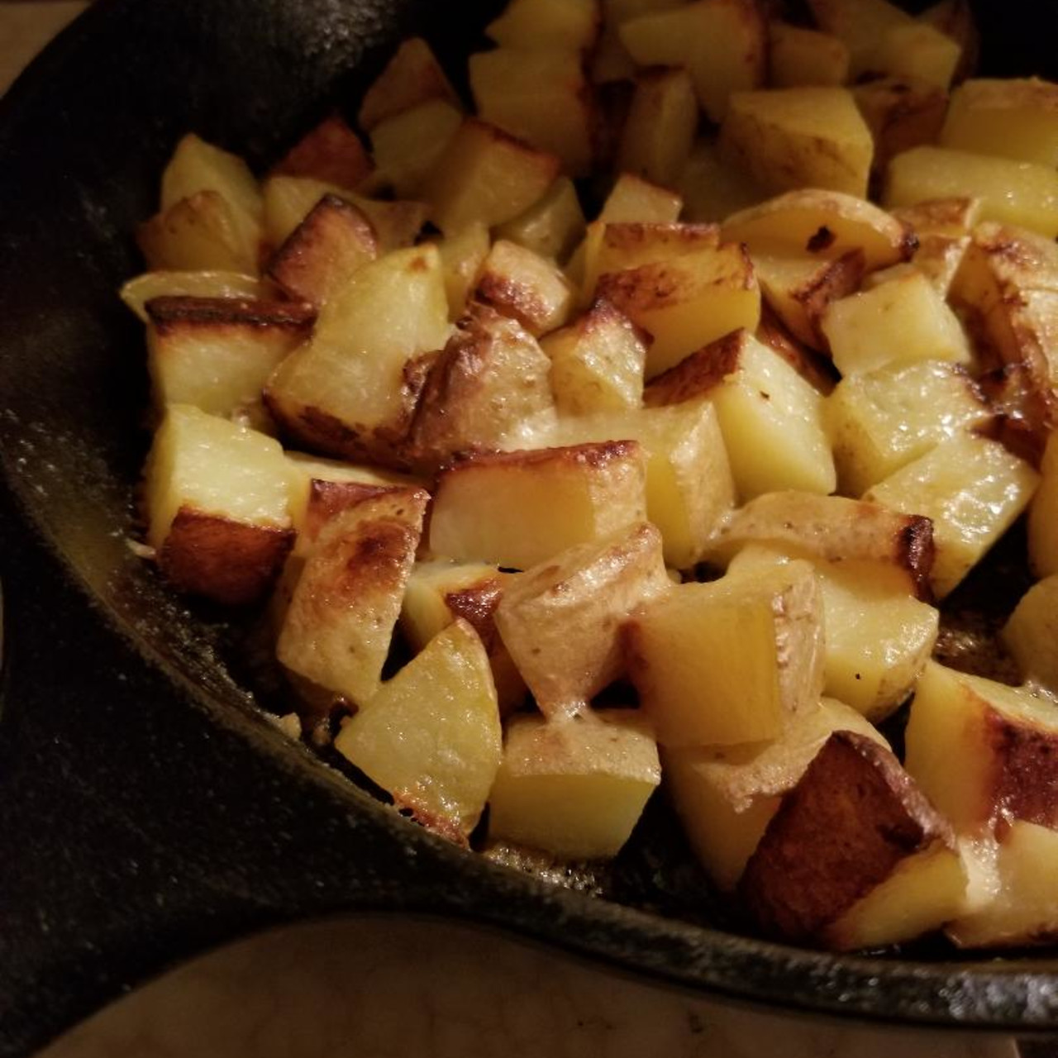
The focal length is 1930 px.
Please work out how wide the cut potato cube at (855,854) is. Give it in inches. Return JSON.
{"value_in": 0.9}
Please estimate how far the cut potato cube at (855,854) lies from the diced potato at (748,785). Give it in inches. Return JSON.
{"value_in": 0.7}
